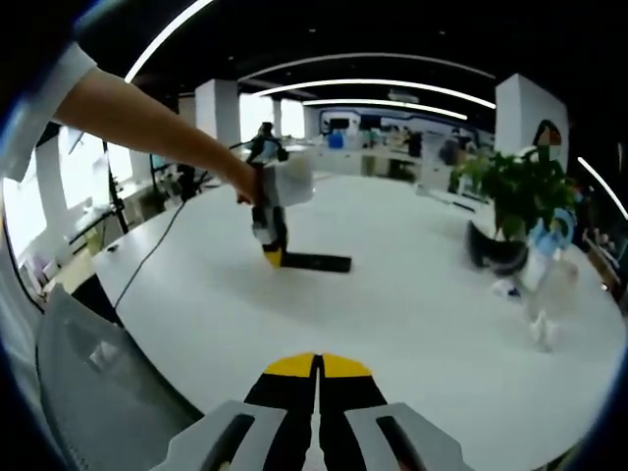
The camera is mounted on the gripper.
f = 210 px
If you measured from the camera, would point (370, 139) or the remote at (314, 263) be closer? the remote at (314, 263)
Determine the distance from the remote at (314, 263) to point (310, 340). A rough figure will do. 164 millimeters
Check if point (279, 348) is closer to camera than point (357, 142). yes
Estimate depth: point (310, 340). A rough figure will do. 254 millimeters
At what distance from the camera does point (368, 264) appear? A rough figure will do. 396 millimeters
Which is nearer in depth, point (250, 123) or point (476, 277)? point (476, 277)
